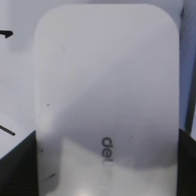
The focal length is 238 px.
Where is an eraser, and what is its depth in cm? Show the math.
Position in the image: (106, 98)
Endpoints: (36, 111), (178, 111)
Span in pixels = 178 - 36 = 142 px
Actual span ≈ 5.9 cm
Distance = focal length × actual span / span in pixels = 238 × 5.9 / 142 = 9.9 cm
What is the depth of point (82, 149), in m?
0.100
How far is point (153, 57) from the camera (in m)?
0.098
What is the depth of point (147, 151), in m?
0.101
